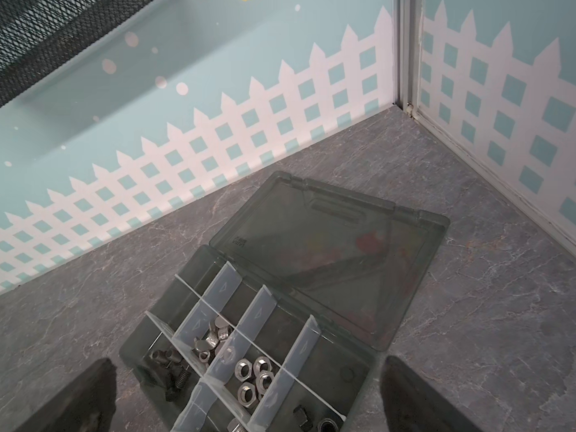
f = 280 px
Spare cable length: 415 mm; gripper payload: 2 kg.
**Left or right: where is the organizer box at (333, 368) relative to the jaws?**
Right.

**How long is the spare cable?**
415 mm

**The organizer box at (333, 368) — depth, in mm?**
326 millimetres.

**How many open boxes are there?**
One

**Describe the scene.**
An open, dark translucent compartment box sits near a corner, with its lid folded back. Small metal parts, including nuts, lie in some of its compartments. The walls behind are light blue with a white picket fence pattern.

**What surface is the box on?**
It is on a grey surface with a marbled, stone-like pattern.

